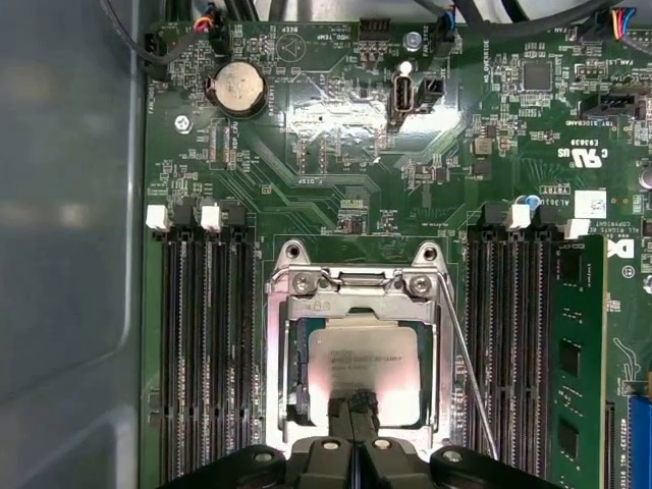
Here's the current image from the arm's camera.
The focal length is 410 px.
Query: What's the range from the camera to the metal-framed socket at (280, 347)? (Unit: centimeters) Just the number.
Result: 16.6
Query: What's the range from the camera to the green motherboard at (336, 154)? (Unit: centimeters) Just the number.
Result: 16.9
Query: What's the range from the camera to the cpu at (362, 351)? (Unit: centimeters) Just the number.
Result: 16.0
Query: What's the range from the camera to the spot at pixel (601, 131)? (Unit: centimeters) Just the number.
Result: 16.7
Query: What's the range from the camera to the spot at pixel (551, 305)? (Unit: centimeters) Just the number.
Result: 16.1
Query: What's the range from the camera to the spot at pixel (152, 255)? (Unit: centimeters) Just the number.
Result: 16.6
